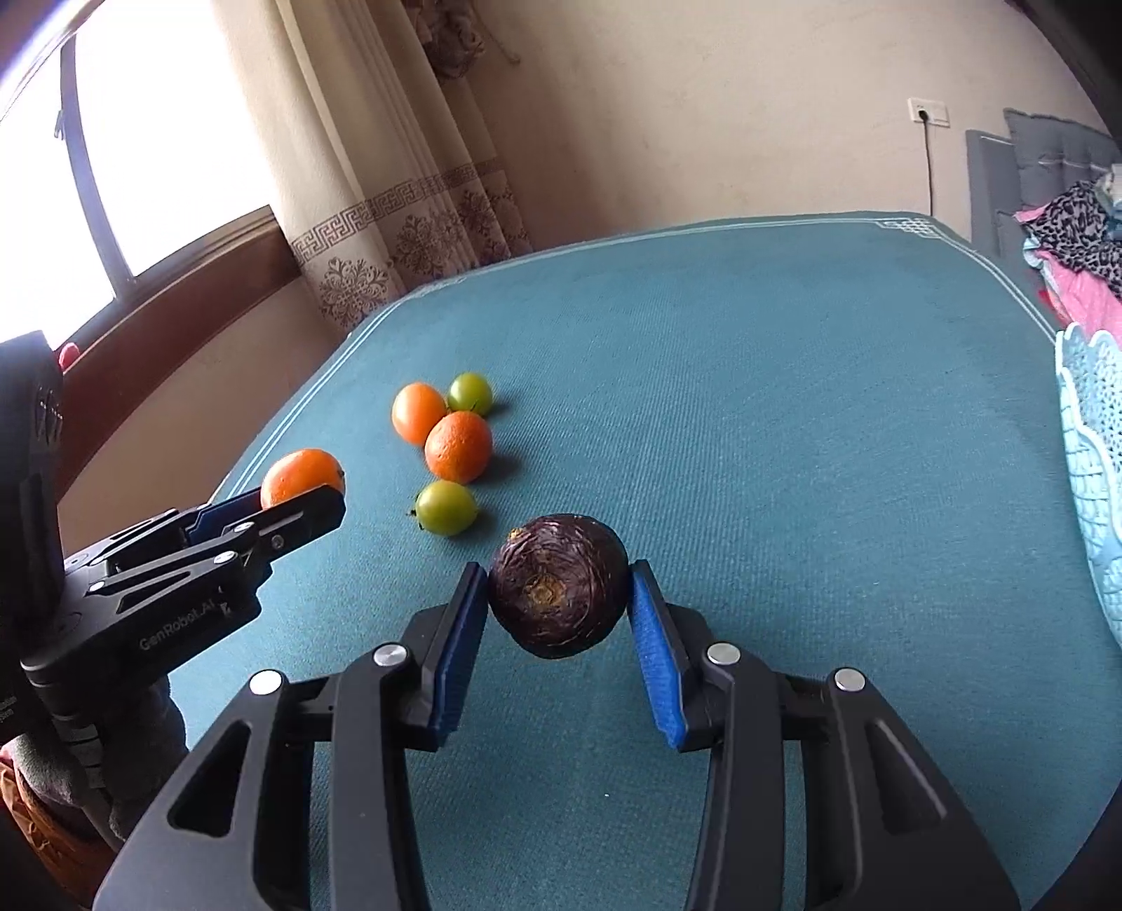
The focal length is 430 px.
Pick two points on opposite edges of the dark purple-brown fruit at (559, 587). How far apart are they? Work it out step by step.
Physical span ≈ 4.0 cm
Edges: (559, 514), (559, 657)
Apparent span = 657 - 514 = 143 px
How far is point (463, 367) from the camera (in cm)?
34.0
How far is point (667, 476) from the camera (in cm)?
19.9
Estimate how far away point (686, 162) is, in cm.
109.5
